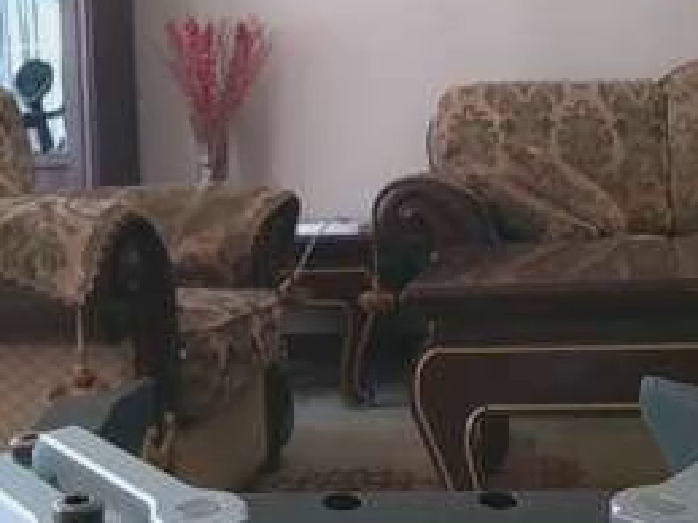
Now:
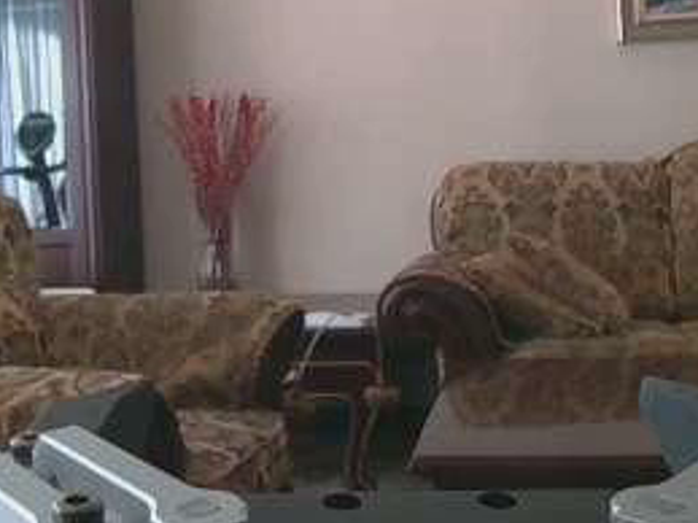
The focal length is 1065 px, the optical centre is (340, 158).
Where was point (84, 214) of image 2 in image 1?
[82, 139]
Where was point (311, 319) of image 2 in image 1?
[306, 225]
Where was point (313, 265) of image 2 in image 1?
[310, 181]
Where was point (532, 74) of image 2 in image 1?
out of view
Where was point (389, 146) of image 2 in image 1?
[386, 72]
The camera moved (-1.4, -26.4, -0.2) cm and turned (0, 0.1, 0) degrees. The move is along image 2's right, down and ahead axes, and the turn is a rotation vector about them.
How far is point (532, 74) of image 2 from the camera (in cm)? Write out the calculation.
Match in image 1: out of view, so can't triangulate
Estimated depth ≈ 374.2 cm
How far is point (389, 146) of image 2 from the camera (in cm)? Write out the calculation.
Match in image 1: (386, 72)
Lens distortion: small
Without the rotation = (386, 72) rotated by (0, -0.1, 0) degrees = (384, 72)
Parallax in y = 72 - 146 = -74 px
Pixels from centre = 72 - 158 = -86 px
Depth = (focal length × move down - pixels from centre × move ahead) / parallax = (1065 × (-26.4) - (-86) × (-0.2)) / (-74) = (-28116 - 17.2) / (-74) = -28133.2 / (-74) = 380.2 cm
